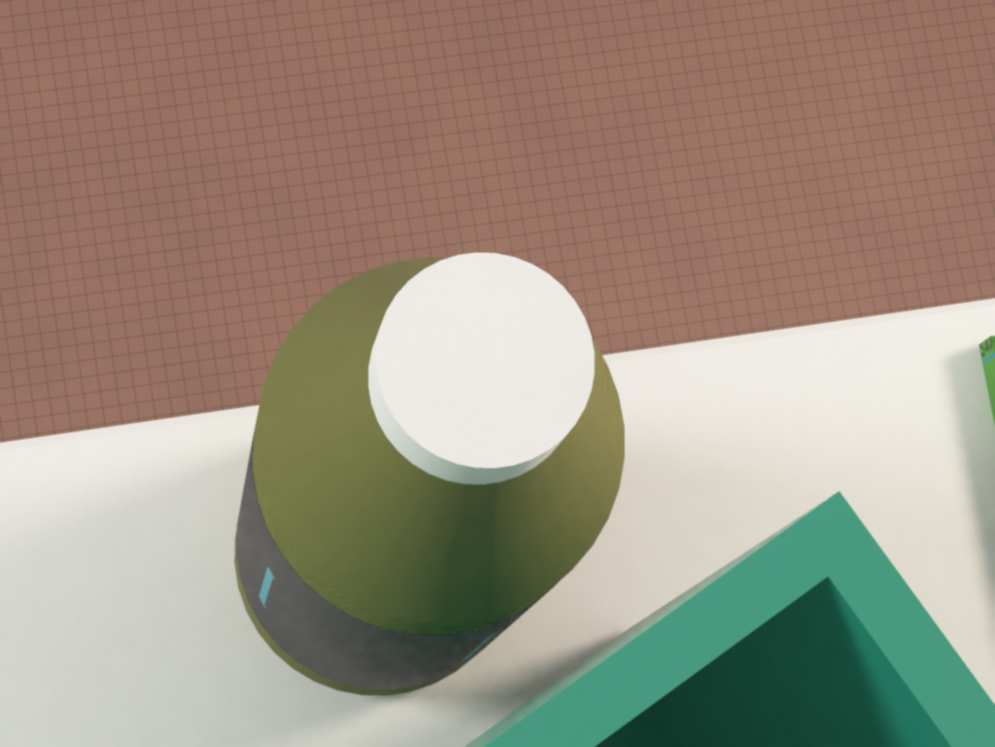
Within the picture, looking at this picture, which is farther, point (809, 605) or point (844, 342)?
point (844, 342)

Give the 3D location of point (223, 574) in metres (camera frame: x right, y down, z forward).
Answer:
(-0.056, 0.041, 0.517)

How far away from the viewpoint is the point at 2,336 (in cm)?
124.5

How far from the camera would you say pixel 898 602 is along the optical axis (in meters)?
0.358

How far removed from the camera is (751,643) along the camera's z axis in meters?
0.413

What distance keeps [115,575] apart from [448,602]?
0.144 meters

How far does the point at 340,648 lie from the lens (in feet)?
1.478

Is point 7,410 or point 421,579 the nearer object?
point 421,579

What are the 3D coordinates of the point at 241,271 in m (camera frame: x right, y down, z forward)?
(-0.128, -0.051, 1.267)

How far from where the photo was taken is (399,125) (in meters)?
1.294

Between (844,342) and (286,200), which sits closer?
(844,342)

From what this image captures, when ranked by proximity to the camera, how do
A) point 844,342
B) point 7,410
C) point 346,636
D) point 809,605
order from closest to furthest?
point 809,605, point 346,636, point 844,342, point 7,410

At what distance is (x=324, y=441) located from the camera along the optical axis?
1.235 feet

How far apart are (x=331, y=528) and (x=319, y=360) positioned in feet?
0.083

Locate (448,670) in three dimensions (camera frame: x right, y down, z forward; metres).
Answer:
(-0.009, 0.057, 0.489)

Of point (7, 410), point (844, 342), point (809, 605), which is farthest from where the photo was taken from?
point (7, 410)

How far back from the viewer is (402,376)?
343mm

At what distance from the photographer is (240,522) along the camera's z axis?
474mm

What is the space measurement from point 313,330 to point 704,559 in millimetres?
163

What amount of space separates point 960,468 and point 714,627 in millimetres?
201

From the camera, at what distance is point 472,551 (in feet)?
1.237

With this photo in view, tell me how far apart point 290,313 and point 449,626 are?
87.4 centimetres

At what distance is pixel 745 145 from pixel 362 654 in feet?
2.944
